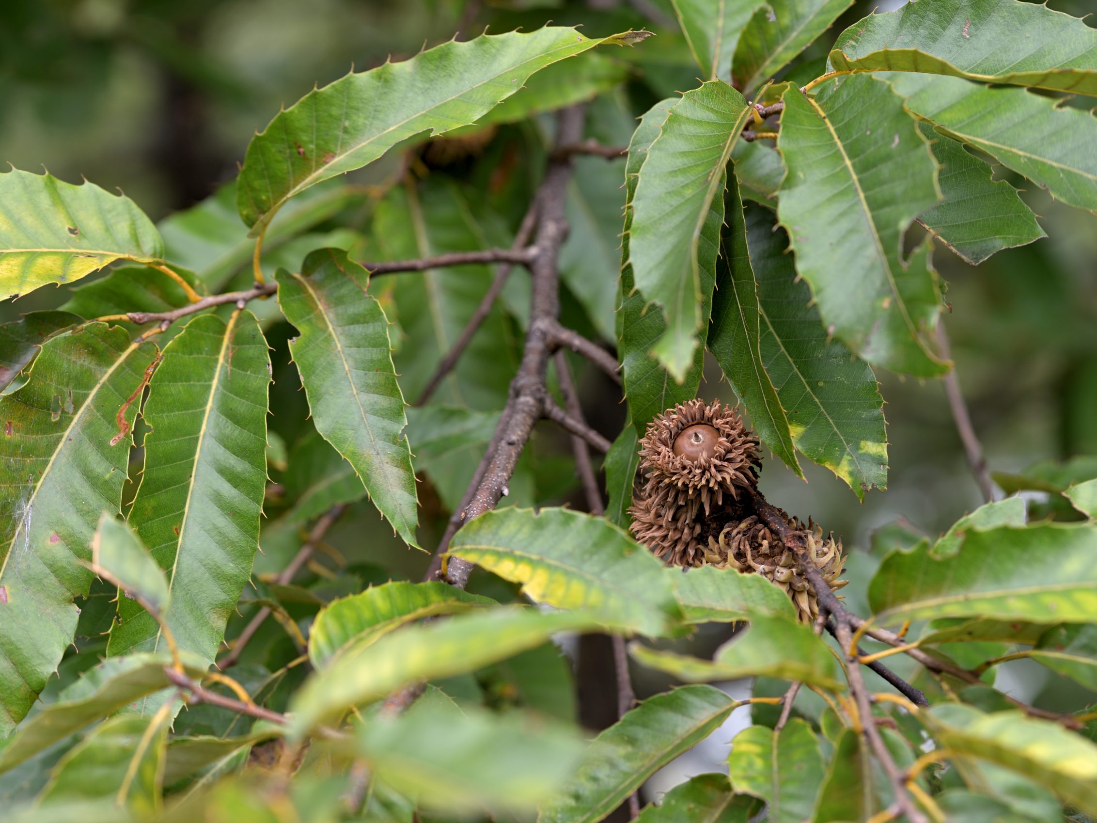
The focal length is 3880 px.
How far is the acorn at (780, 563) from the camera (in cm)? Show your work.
Opposite edges: (728, 523), (838, 589)
Real size ≈ 3.0 cm
Size in pixels = √((838 - 728)² + (589 - 523)²) = 128 px
Depth = focal length × real size / size in pixels = 3880 × 3.0 / 128 = 90.9 cm
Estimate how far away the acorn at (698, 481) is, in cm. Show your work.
Opposite edges: (697, 399), (697, 565)
Real size ≈ 3.9 cm
Size in pixels = 565 - 399 = 166 px
Depth = focal length × real size / size in pixels = 3880 × 3.9 / 166 = 91.2 cm
